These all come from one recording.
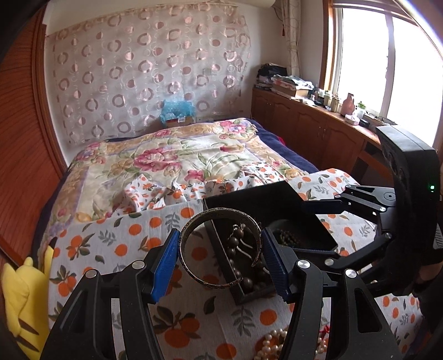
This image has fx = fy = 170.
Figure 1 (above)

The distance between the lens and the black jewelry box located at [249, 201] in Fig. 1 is 23.3 cm.
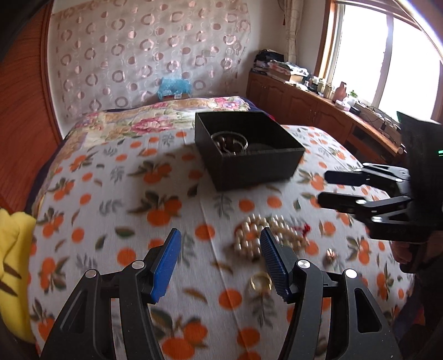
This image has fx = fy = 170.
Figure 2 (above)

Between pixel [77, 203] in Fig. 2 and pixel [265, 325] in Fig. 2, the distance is 26.6 cm.
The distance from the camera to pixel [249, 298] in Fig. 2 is 13.0 cm.
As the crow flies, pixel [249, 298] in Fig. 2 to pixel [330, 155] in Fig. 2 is 35.0 cm.
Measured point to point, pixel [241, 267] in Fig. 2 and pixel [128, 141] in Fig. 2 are 28.7 cm apart.
